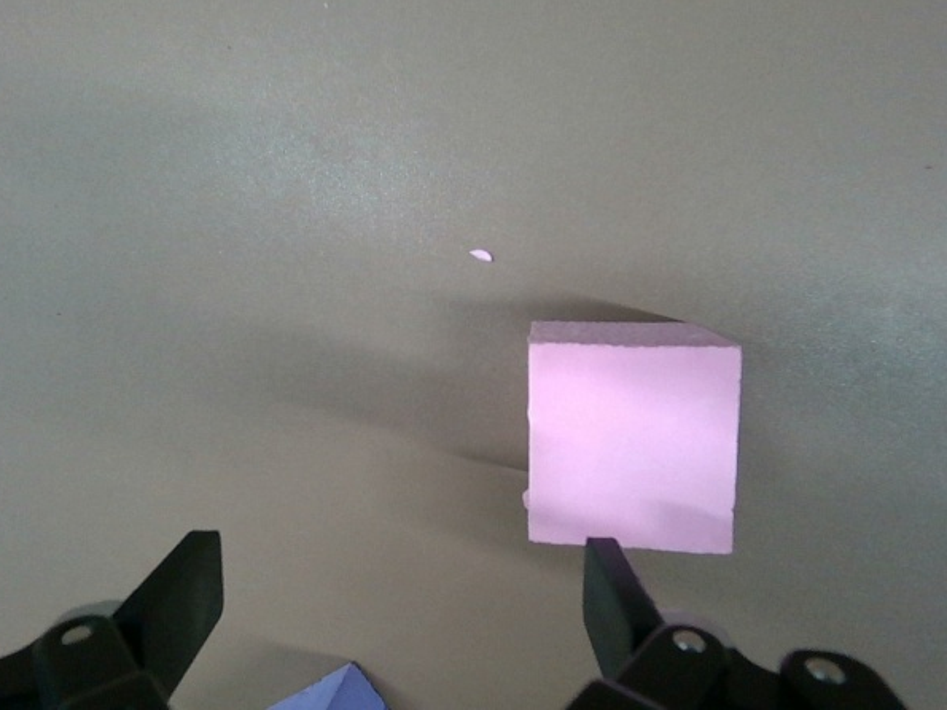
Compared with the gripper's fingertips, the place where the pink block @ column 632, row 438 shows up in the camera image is higher.
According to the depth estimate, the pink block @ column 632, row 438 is 17.9 cm from the camera.
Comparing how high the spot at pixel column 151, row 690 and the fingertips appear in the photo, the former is lower.
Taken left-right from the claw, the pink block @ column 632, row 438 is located 6.5 cm to the right.
